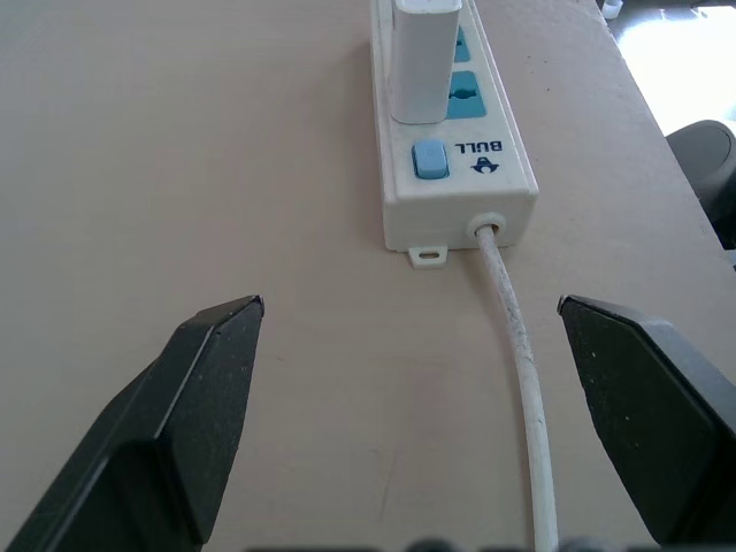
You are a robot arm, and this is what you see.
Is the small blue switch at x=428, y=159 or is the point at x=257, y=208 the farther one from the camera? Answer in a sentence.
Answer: Of the small blue switch at x=428, y=159 and the point at x=257, y=208, the one with the larger depth is the point at x=257, y=208.
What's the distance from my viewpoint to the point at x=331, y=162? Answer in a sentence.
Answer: The scene depth at the point at x=331, y=162 is 22.0 cm.
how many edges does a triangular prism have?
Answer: a triangular prism has nine edges.
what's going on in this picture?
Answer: two dark gripper fingers are over a plain tabletop, facing a white power strip with something white plugged into it and a cord running toward the camera.
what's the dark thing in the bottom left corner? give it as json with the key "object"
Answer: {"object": "gripper finger"}
